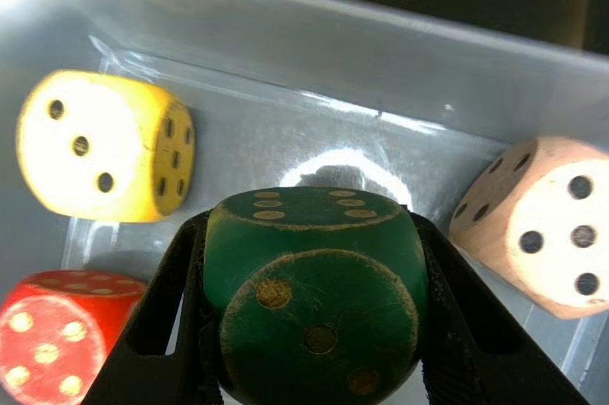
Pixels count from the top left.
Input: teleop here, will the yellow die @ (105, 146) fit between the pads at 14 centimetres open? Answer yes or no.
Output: Yes.
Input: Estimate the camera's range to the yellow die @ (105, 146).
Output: 14.6 centimetres.
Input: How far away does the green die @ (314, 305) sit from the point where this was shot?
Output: 7.6 centimetres.
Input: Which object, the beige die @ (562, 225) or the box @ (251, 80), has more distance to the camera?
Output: The box.
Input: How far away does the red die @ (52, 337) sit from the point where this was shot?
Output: 16.1 centimetres.
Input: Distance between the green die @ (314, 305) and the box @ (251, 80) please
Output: 13.5 centimetres.
